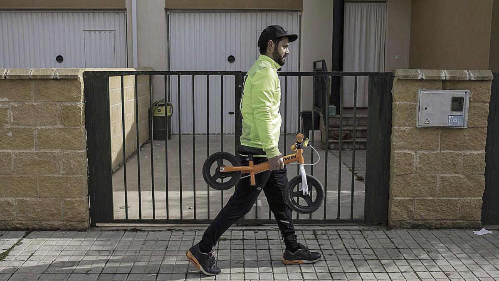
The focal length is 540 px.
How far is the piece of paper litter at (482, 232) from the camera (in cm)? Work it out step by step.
Edges: (474, 233), (492, 231)
Actual size: about 19.2 cm
Size in the image = sqrt((492 - 474)^2 + (233 - 231)^2) = 18 px
Depth = focal length * actual size / size in the image = 540 * 19.2 / 18 = 576.0 cm
